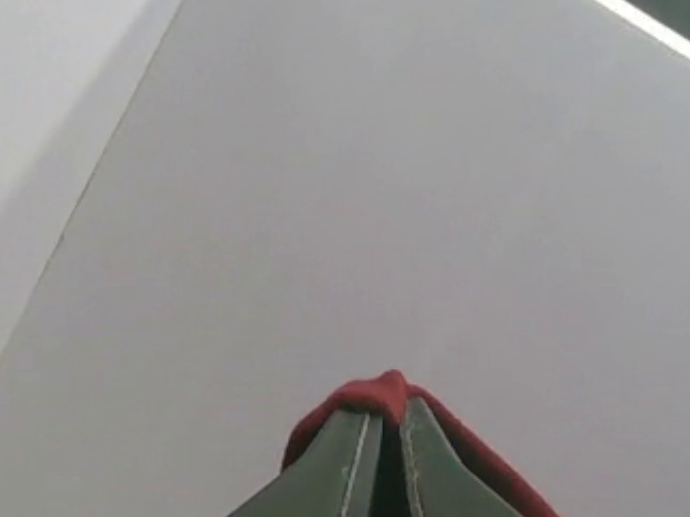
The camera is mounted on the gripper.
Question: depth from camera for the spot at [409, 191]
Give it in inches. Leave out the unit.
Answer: 33

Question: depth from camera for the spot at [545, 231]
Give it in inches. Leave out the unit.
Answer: 33

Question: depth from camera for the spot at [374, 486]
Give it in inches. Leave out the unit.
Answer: 4

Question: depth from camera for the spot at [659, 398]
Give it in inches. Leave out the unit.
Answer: 33

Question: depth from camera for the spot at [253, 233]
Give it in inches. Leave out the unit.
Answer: 33

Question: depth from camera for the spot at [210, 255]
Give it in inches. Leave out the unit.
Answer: 33

